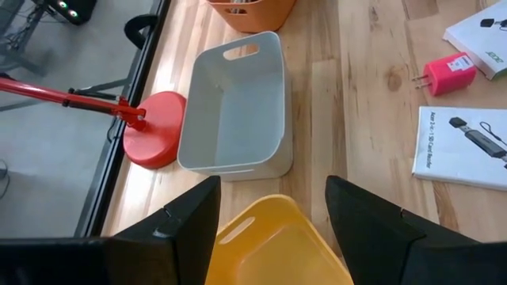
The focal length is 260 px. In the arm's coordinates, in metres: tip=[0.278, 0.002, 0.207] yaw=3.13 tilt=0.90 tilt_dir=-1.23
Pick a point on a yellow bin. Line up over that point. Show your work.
Yellow bin: pixel (273, 238)
Going straight down, the gripper lands at: (342, 243)
Error right in the image: about -0.081 m
Error up in the image: about 0.009 m
Image right, in the arm's axes = (cos(yaw), sin(yaw)) = (cos(3.13), sin(3.13)) = (-1.000, 0.012)
Image up, in the arm's axes = (-sin(yaw), cos(yaw)) = (-0.012, -1.000)
Move = error right * image right + error up * image up = -0.081 * (-1.000, 0.012) + 0.009 * (-0.012, -1.000) = (0.081, -0.010) m
Target = tip + move = (0.278, 0.002) + (0.081, -0.010) = (0.359, -0.008) m
Distance to move = sqrt(0.081^2 + (-0.010)^2) = 0.082 m
Already lined up (within 0.02 m)? 0.082 >= 0.02, so no
